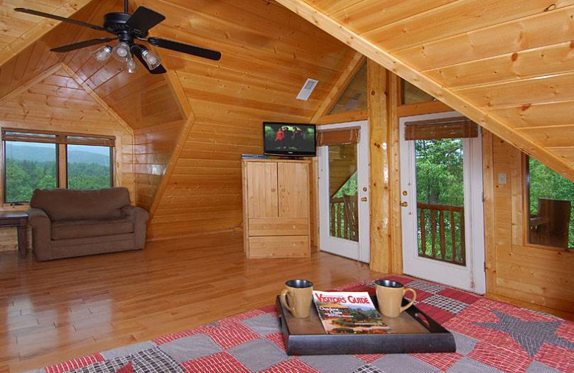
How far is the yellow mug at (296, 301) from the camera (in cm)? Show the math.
Endpoints: (296, 278), (296, 317)
True span ≈ 10.9 cm
Span in pixels = 317 - 278 = 39 px
Focal length ≈ 370 px
Distance from the camera = focal length * true span / span in pixels = 370 * 10.9 / 39 = 103.4 cm
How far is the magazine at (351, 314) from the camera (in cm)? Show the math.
Endpoints: (312, 291), (389, 331)
True span ≈ 24.2 cm
Span in pixels = sqrt((389 - 312)^2 + (331 - 291)^2) = 87 px
Distance from the camera = focal length * true span / span in pixels = 370 * 24.2 / 87 = 102.9 cm
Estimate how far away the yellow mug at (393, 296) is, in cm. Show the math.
Endpoints: (376, 297), (416, 297)
True span ≈ 11.5 cm
Span in pixels = 416 - 376 = 40 px
Distance from the camera = focal length * true span / span in pixels = 370 * 11.5 / 40 = 106.4 cm
